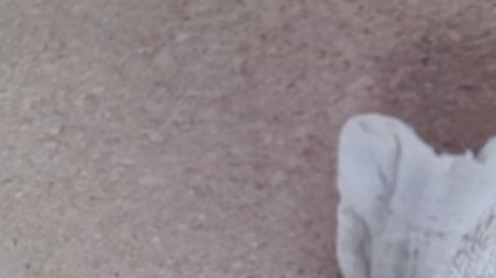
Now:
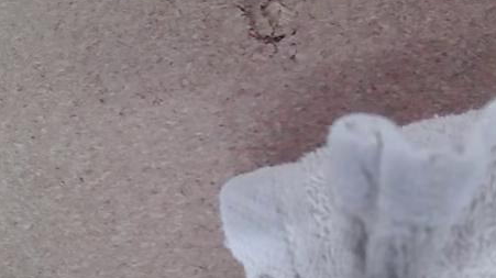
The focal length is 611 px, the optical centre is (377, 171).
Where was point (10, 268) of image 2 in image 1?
out of view
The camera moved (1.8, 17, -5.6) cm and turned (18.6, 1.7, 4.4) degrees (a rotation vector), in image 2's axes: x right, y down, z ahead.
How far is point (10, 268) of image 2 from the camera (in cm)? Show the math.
Match in image 1: out of view, so can't triangulate
Estimated depth: about 14.2 cm
